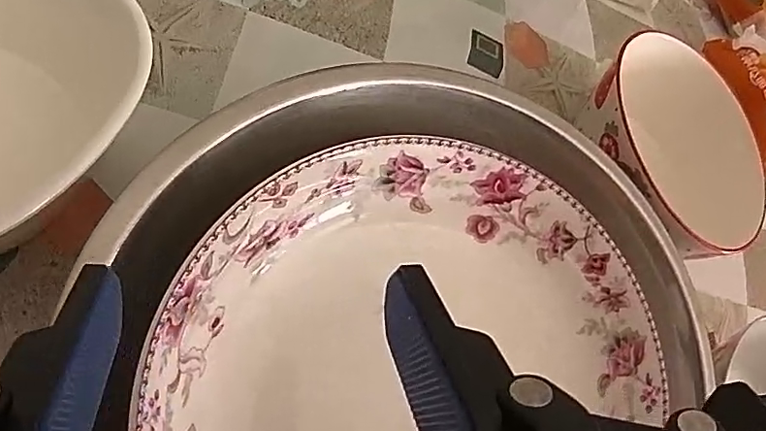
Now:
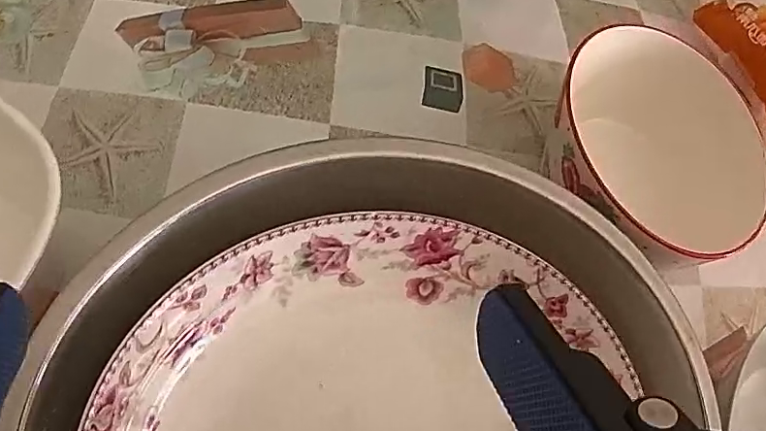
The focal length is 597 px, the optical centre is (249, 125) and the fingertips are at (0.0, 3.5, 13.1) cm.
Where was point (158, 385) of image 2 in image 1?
[230, 284]
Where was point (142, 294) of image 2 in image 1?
[228, 184]
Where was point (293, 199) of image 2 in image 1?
[384, 114]
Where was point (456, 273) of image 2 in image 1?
[513, 216]
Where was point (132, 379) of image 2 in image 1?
[211, 272]
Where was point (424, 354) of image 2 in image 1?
[473, 291]
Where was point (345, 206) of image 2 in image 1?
[431, 131]
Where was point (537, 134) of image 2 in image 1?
[563, 114]
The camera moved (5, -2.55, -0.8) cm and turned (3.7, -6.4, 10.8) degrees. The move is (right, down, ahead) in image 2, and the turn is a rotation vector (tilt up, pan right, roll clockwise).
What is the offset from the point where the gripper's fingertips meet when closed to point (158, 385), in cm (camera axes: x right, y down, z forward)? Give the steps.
Match in image 1: (230, 284)
Lens distortion: large, but it has little effect on this depth
With the camera's turn undone = (230, 284) rotated by (-3.7, 6.4, -10.8) degrees = (331, 321)
Shift in x = 331 - 158 = 173 px
Pixels from centre = 331 - 249 = 82 px
Depth = (focal length × move right - pixels from centre × move ahead) / shift = (597 × 5 - 82 × (-0.8)) / 173 = (2985 - (-65.6)) / 173 = 3050.6 / 173 = 17.6 cm
Right of the camera ≈ -2.9 cm
Down from the camera ≈ 8.3 cm
Offset = (right, down, depth) - fingertips = (-2.9, 8.3, 17.6) - (0.0, 3.5, 13.1) = (-2.9, 4.8, 4.5) cm
Between the fingers? no
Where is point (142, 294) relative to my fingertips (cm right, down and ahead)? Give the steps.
Match in image 1: (228, 184)
Lens distortion: small
With the camera's turn undone = (228, 184) rotated by (-3.7, 6.4, -10.8) degrees = (310, 220)
Shift in x = 310 - 142 = 168 px
Pixels from centre = 310 - 249 = 61 px
Depth = (focal length × move right - pixels from centre × move ahead) / shift = (597 × 5 - 61 × (-0.8)) / 168 = (2985 - (-48.8)) / 168 = 3033.8 / 168 = 18.1 cm
Right of the camera ≈ -3.4 cm
Down from the camera ≈ 5.3 cm
Offset = (right, down, depth) - fingertips = (-3.4, 5.3, 18.1) - (0.0, 3.5, 13.1) = (-3.4, 1.8, 5.0) cm
Between the fingers? no
